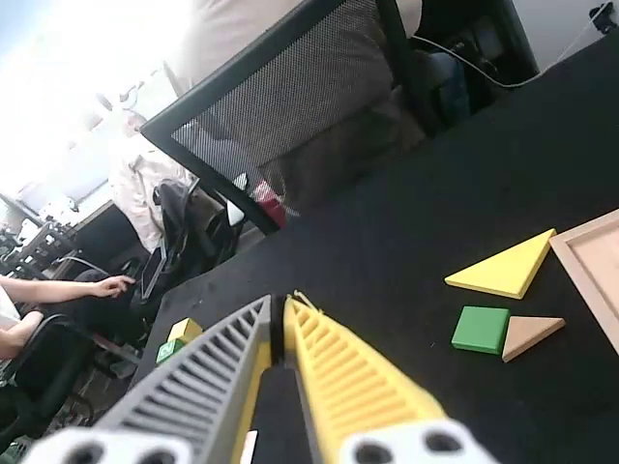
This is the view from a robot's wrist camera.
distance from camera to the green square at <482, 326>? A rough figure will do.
35 cm
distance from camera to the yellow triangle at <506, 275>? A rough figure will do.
37 cm
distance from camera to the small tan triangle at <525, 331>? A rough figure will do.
33 cm
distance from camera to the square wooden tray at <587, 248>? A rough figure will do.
35 cm
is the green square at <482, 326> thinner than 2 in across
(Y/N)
Y
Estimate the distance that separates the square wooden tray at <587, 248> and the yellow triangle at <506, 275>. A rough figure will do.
6 cm
